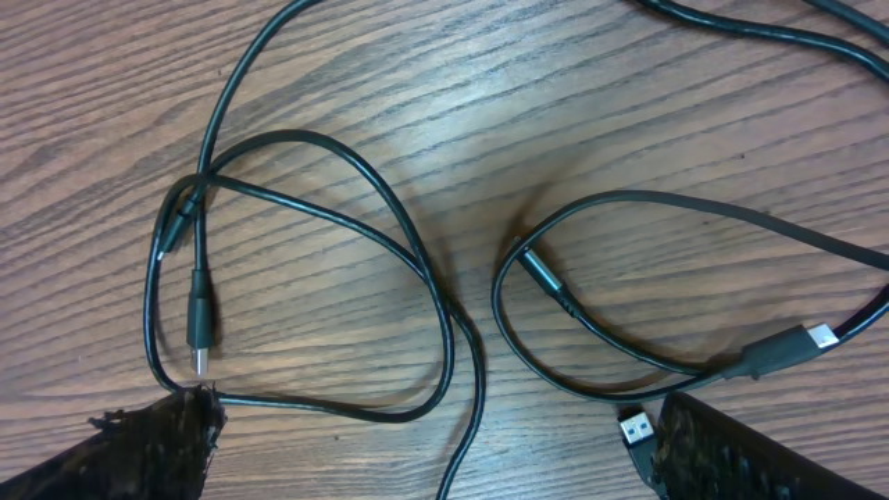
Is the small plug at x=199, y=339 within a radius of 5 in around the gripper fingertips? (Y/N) N
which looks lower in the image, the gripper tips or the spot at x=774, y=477 the spot at x=774, y=477
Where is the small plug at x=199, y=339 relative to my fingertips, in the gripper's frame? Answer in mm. left by 115 mm, down by 57 mm and forward by 102 mm
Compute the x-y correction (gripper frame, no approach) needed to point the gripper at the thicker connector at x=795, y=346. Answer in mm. right by 135 mm and down by 34 mm
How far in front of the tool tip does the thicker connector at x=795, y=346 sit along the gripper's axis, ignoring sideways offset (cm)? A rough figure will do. 7 cm
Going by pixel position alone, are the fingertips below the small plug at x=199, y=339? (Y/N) Y
